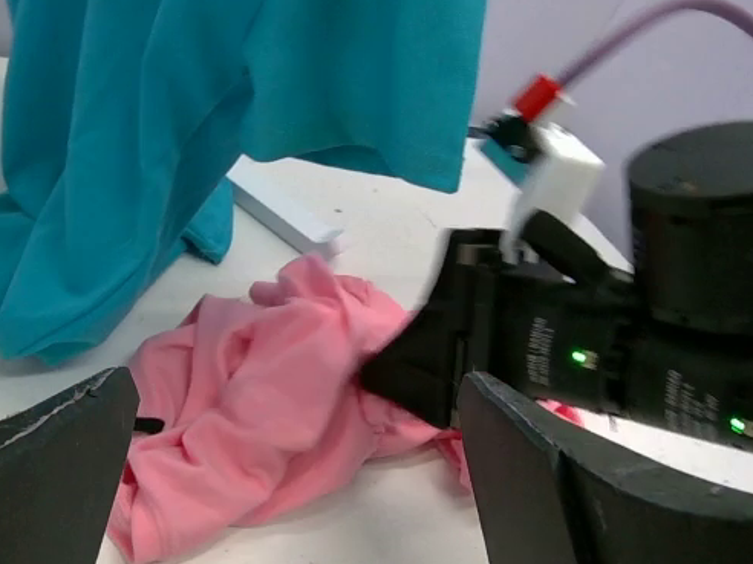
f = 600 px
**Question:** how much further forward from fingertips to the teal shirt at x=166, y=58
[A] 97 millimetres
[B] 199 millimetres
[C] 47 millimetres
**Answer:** B

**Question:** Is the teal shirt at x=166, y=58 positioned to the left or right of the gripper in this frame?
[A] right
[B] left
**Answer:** B

